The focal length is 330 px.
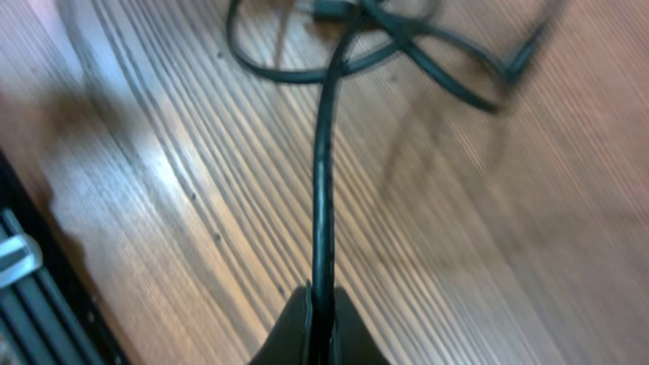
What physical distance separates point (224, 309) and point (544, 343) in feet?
0.71

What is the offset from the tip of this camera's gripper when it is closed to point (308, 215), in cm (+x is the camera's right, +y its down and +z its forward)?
(-0.8, -1.2, 13.1)

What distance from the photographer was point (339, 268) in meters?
0.23

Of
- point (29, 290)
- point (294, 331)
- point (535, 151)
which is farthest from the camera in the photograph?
point (29, 290)

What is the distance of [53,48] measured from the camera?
0.792 ft

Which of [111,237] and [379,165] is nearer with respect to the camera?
[379,165]

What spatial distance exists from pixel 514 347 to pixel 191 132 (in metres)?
0.26

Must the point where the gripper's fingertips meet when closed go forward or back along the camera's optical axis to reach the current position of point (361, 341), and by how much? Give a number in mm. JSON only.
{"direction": "back", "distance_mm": 33}

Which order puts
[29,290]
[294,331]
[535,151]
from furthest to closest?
[29,290] > [535,151] > [294,331]

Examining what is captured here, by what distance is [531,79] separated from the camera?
0.678 ft

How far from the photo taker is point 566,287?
21.0 cm

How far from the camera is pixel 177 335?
0.24 metres

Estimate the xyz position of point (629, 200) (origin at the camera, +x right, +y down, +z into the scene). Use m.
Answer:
(0.193, 0.012, 0.204)

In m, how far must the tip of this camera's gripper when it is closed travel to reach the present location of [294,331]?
0.03

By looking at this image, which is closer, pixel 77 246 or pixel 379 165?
pixel 379 165

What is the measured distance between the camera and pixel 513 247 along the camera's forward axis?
21.2 centimetres

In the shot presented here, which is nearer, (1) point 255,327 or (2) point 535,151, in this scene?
(2) point 535,151

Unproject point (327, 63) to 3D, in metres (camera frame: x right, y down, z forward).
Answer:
(0.004, -0.079, 0.220)

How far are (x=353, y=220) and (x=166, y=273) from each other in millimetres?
141

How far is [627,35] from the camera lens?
0.20 meters

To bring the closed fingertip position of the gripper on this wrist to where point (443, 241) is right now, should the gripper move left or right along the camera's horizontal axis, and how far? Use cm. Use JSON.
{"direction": "right", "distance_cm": 8.1}

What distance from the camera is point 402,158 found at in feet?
0.71

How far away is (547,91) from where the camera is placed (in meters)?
0.21

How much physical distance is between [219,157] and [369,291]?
13.9cm

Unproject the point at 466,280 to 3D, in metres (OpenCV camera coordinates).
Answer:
(0.096, 0.065, 0.217)

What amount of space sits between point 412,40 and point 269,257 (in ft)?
0.57

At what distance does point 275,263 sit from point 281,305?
0.100 ft
